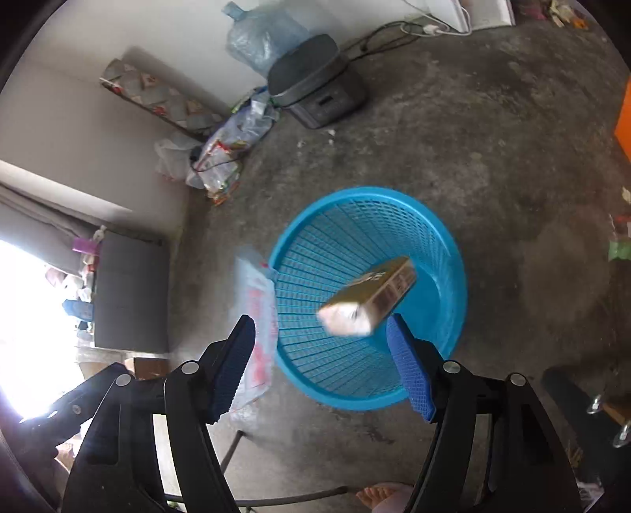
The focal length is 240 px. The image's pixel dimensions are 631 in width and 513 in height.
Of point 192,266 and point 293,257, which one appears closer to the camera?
point 293,257

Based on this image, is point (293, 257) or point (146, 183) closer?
point (293, 257)

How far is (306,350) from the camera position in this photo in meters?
0.306

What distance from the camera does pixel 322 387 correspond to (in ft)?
0.851

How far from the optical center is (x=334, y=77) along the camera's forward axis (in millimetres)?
437

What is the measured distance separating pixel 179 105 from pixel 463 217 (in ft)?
3.908

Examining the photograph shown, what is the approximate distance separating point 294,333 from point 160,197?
105.9 centimetres

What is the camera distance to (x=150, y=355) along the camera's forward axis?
87.2 cm

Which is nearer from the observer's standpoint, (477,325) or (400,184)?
(477,325)

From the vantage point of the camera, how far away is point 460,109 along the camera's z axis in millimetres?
395

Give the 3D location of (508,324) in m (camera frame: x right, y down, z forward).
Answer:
(0.289, 0.101, 0.288)

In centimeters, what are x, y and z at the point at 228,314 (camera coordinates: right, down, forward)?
(-28.2, 16.4, 66.7)

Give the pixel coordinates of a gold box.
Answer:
(370, 299)

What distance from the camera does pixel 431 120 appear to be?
0.433 meters

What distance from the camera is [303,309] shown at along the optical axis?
328 mm

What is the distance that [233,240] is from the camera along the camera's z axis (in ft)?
2.395

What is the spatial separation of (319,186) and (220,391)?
55.1 cm

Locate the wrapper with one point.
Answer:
(256, 315)

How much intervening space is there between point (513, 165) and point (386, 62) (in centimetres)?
51.5
